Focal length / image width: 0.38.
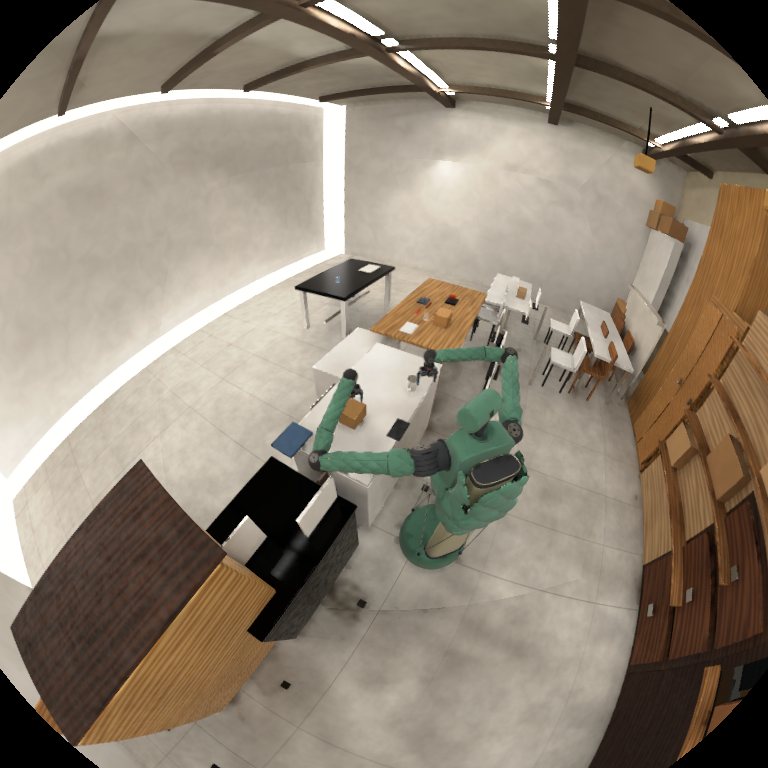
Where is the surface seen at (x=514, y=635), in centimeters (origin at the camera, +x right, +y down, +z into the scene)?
(99.4, 191.6, 143.6)

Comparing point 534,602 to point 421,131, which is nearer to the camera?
point 534,602

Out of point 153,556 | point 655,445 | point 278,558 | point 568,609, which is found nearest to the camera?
point 153,556

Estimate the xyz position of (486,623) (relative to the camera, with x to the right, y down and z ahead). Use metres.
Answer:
(0.773, 1.805, 1.544)

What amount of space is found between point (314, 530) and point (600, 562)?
257.5 centimetres

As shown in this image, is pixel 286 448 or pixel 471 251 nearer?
pixel 286 448

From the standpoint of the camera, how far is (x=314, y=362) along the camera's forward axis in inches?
147.09

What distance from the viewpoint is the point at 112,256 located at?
8.977 ft

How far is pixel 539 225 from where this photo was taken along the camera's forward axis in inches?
185.67

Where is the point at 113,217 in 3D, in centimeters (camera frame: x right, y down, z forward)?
(-412.6, -253.9, 244.8)

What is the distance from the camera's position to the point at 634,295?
358.0 cm

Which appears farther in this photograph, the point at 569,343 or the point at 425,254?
the point at 425,254

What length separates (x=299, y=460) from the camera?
6.255ft

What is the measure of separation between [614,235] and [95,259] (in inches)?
362.77

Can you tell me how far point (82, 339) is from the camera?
8.848 feet

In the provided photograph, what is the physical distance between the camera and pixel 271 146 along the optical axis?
439.7 centimetres

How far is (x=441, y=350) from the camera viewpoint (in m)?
1.73

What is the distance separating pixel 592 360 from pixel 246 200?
22.314 ft

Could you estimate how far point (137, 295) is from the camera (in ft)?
11.31

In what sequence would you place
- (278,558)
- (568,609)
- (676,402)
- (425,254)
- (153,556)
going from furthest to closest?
(425,254) > (676,402) > (568,609) > (278,558) > (153,556)

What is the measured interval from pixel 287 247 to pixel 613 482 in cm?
781.4

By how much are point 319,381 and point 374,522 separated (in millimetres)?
1430

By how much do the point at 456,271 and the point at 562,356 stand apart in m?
3.78
